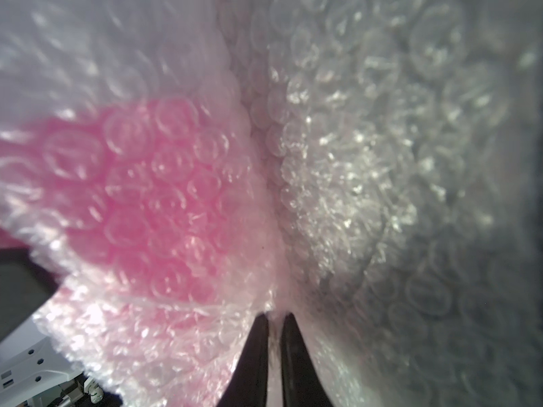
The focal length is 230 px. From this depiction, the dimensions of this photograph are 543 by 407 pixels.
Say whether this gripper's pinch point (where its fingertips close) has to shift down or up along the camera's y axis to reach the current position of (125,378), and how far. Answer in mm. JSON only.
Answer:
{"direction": "down", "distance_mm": 21}

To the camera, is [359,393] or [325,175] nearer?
[325,175]

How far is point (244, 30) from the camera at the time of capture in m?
0.06

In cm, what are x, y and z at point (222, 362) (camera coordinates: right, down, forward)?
(-2.4, 7.1, 11.1)

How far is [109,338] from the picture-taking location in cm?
9.1

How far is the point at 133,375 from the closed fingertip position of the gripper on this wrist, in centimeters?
6.4

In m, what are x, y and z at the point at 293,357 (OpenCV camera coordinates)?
(0.007, 0.045, 0.073)

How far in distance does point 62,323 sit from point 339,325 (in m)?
0.10

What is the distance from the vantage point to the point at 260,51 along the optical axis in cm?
6.4

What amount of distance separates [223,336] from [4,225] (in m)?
0.09

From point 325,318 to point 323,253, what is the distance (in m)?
0.03

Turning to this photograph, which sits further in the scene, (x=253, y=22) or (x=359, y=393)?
(x=359, y=393)

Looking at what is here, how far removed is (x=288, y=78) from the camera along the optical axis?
0.06 m

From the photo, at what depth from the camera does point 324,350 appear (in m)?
0.10

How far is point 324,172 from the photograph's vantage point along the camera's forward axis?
2.68 inches

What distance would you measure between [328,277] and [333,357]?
0.04 metres

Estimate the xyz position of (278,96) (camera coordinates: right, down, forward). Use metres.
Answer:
(0.002, -0.029, 0.066)

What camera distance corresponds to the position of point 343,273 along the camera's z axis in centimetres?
8.1

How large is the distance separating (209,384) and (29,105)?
122 millimetres

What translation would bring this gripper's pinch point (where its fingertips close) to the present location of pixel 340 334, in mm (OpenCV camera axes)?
(27, 1, -3)

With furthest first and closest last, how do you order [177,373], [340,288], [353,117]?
[177,373]
[340,288]
[353,117]

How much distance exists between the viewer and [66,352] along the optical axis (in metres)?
0.09

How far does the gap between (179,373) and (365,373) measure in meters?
0.08

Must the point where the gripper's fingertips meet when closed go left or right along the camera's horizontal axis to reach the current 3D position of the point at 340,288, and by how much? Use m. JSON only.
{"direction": "right", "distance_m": 0.025}

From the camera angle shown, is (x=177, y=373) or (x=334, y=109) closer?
(x=334, y=109)

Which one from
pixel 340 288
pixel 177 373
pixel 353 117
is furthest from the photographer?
pixel 177 373

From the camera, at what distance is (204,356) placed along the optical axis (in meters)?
0.11
